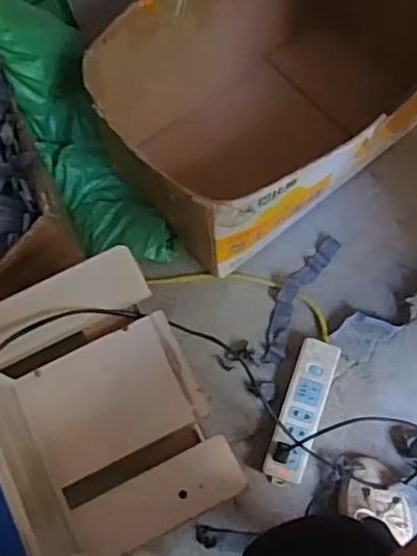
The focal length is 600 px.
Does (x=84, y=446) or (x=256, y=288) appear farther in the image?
(x=256, y=288)

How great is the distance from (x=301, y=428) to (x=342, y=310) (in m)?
0.184

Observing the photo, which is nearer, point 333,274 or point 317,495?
point 317,495

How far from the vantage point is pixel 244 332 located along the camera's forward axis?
85.3cm

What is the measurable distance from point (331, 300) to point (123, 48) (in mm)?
443

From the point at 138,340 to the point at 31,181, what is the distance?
0.790 ft

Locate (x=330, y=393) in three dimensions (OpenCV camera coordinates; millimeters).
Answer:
(168, 160, 814)

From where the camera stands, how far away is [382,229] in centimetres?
89.2

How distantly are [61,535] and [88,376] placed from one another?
6.06 inches

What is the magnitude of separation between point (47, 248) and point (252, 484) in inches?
15.55

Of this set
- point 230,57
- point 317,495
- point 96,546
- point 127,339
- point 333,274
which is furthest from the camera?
point 230,57

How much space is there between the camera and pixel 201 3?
898 millimetres

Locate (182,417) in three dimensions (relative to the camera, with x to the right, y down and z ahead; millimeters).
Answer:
(-25, 131, 558)

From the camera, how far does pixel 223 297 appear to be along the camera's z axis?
0.870 metres

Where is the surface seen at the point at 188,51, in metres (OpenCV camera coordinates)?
(-0.027, -0.328, 0.929)

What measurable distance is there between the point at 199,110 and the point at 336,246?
1.029ft

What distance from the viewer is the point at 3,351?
1.899 ft

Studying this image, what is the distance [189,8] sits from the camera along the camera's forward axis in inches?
35.15

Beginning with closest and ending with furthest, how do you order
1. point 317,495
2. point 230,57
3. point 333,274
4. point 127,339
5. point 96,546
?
point 96,546, point 127,339, point 317,495, point 333,274, point 230,57

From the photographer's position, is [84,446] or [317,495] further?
[317,495]

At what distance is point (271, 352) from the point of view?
2.755 ft

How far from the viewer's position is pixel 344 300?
85.7 centimetres

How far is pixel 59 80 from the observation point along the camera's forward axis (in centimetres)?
92.8
